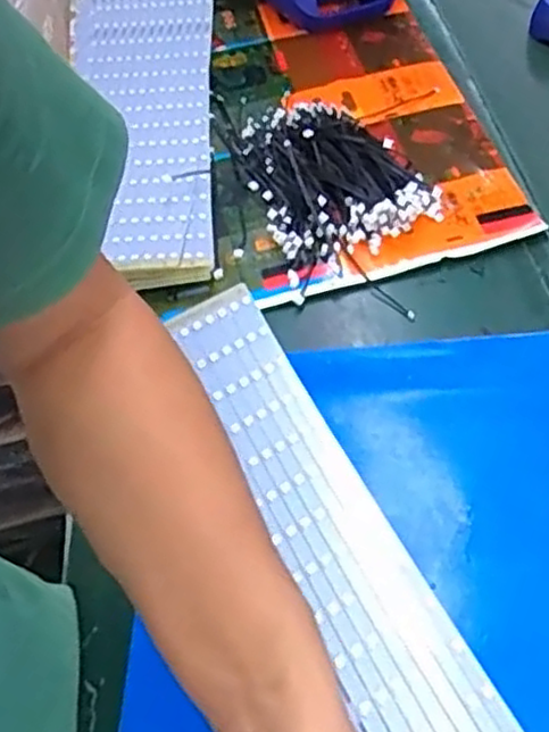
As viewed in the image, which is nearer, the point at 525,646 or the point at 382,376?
the point at 525,646

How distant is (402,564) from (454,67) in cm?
48.6

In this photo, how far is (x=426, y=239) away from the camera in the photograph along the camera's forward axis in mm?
637

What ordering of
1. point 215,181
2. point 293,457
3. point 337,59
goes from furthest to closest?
1. point 337,59
2. point 215,181
3. point 293,457

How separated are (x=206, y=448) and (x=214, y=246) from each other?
0.318 metres

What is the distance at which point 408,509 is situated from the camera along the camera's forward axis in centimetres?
52.8

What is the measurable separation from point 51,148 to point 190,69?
0.524 metres

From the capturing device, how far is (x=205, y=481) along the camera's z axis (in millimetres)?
357

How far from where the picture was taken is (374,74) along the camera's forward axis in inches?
29.65

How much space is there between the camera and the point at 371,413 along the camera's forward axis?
0.559 metres

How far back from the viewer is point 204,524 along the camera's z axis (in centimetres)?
35.0

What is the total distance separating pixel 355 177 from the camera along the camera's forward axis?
652 millimetres

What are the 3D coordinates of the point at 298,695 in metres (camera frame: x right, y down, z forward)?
(0.011, 0.122, 0.316)

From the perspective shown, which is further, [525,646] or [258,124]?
[258,124]

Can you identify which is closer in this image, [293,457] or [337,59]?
[293,457]

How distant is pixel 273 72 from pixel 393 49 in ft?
0.429

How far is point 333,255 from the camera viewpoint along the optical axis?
638 mm

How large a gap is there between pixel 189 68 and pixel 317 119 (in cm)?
16.1

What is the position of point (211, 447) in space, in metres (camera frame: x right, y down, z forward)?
(-0.027, 0.035, 0.370)

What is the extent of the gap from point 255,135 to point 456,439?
0.350 meters

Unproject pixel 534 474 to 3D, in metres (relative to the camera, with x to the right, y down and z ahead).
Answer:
(0.171, 0.071, 0.511)

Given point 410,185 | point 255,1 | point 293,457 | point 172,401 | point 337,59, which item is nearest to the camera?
point 172,401

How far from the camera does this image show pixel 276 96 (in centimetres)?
74.6
